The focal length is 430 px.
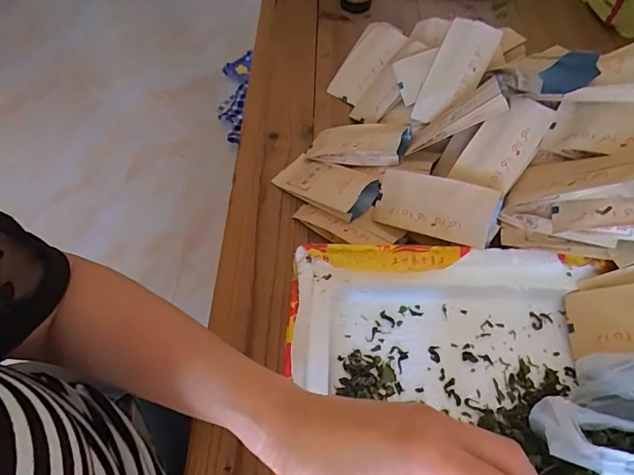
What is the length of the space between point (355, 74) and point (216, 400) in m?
0.426

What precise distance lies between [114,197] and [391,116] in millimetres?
1212

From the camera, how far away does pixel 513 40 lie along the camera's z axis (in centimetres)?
48.8

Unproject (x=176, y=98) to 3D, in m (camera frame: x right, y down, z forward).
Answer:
(-0.417, -0.414, 1.296)

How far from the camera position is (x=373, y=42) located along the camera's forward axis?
561 millimetres

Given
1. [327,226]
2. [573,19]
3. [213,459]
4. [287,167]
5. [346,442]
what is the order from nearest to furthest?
[346,442] → [213,459] → [327,226] → [287,167] → [573,19]

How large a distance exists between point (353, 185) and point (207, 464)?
0.266 metres

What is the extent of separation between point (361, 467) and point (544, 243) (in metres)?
0.248

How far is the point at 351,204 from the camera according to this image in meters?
0.412

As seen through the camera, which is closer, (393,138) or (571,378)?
(571,378)

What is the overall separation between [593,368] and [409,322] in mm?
132

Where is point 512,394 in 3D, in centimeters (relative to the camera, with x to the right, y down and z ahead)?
(14.6, 11.7, 31.8)

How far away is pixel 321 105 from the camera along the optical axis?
1.763ft

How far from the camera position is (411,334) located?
34.5 cm

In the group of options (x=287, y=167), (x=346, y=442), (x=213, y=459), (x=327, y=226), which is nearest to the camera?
(x=346, y=442)

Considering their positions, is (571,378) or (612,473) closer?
(612,473)

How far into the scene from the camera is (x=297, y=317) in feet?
1.084

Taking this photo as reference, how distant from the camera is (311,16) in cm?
61.1

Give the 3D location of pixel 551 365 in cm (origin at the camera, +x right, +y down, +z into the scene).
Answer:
(18.2, 9.9, 32.8)

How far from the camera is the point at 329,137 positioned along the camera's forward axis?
47.8 cm

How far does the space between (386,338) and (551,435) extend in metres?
0.130

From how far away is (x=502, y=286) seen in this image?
0.351 m

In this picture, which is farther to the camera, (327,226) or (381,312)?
(327,226)
